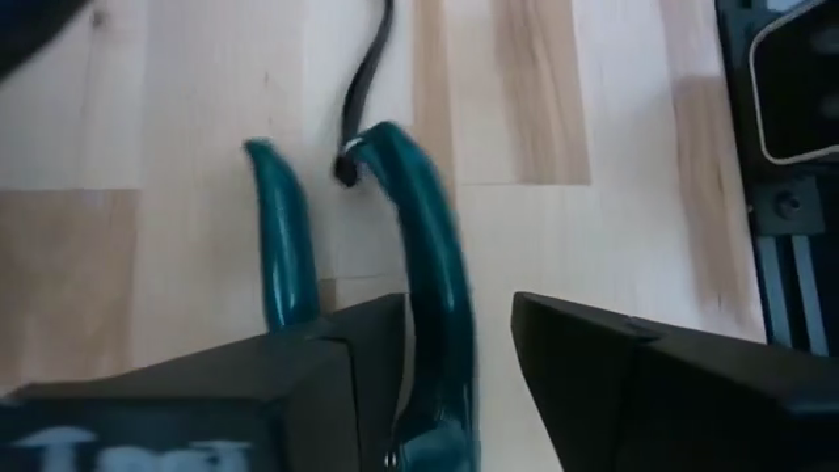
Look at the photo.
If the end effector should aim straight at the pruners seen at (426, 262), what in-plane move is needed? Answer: Left by 0.9 centimetres and up by 1.2 centimetres.
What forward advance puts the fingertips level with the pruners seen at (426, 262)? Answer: 0.5 centimetres.
